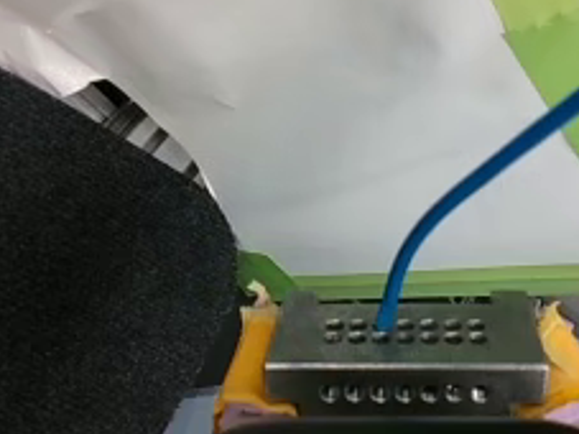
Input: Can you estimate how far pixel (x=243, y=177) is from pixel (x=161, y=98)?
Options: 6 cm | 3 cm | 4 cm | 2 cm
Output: 6 cm
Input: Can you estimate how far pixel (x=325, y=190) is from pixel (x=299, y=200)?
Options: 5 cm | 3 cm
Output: 3 cm
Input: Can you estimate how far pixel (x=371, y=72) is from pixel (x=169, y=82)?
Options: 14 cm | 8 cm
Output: 14 cm
